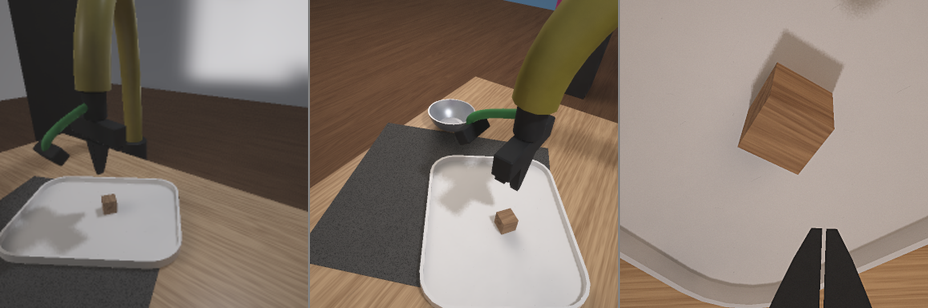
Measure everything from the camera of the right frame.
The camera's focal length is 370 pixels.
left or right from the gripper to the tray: right
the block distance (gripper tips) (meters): 0.055
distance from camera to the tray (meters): 0.144
